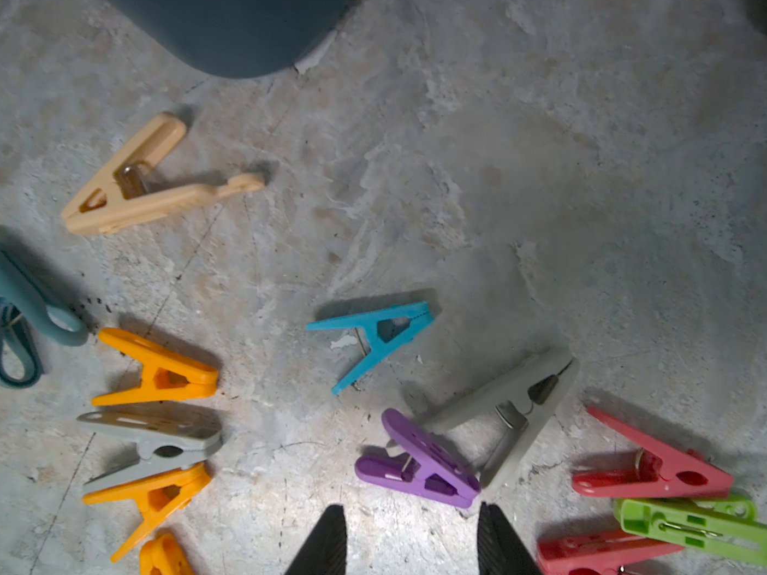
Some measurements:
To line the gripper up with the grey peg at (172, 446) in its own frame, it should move 9.3 cm left and 2.1 cm down.
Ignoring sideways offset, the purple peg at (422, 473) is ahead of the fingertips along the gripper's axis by 3.8 cm.
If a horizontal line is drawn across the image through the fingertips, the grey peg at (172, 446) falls above it.
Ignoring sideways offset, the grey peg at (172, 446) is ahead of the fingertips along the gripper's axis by 4.7 cm.
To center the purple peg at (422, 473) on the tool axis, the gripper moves 0.8 cm right and 2.4 cm down.
